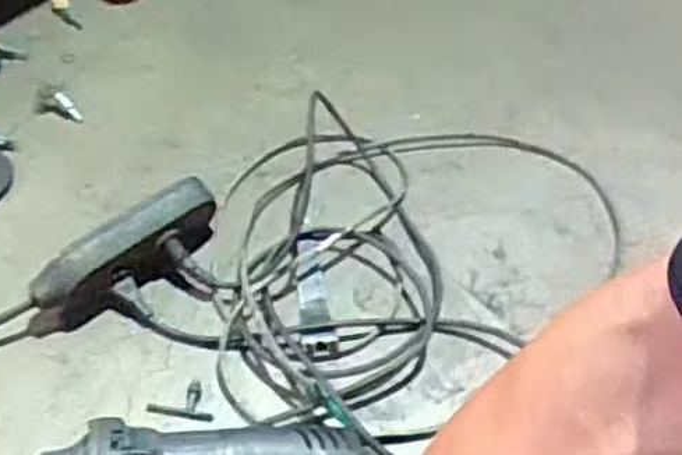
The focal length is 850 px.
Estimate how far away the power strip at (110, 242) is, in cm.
75.5
